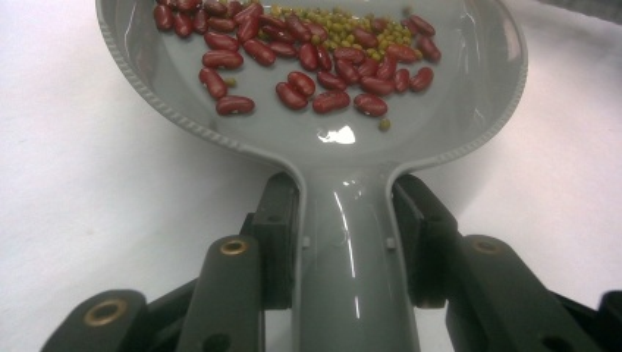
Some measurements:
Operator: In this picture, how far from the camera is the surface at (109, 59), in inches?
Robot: Roughly 7.0in from the viewpoint.
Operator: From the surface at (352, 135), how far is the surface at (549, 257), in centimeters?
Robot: Looks like 11.8cm.
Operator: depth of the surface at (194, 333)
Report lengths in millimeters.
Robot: Its depth is about 48mm.
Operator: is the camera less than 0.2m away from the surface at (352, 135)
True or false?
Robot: true
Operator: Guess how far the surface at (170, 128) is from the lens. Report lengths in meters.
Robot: The camera is 0.160m from the surface at (170, 128).
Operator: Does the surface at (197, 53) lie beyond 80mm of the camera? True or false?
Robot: true
